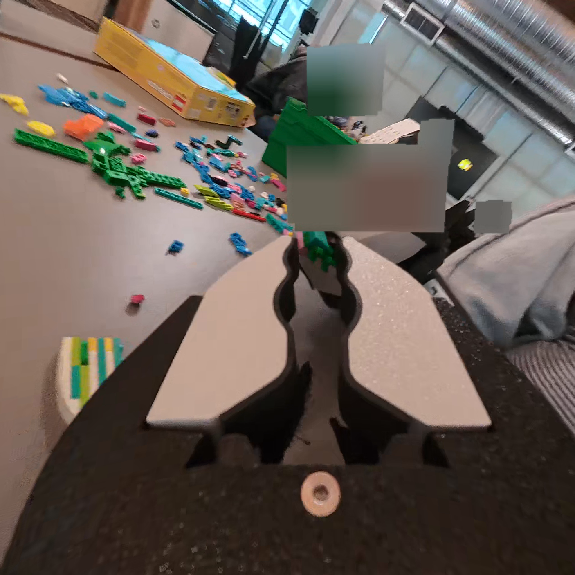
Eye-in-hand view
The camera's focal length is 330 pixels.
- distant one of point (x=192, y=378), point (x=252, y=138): Point (x=252, y=138)
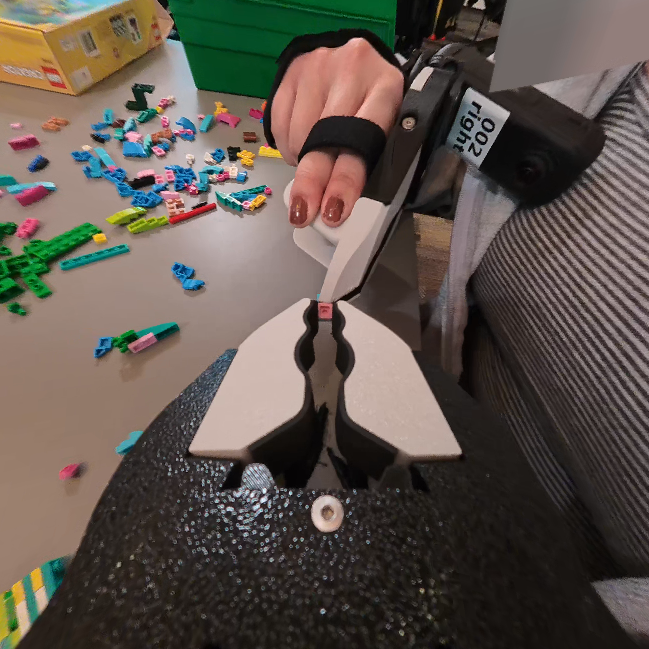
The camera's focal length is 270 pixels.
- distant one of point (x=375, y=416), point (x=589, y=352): Point (x=589, y=352)
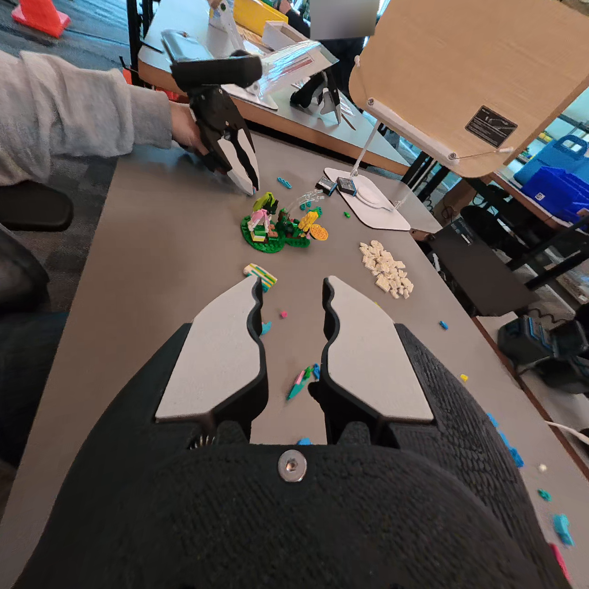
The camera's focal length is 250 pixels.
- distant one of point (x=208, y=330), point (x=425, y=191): Point (x=425, y=191)
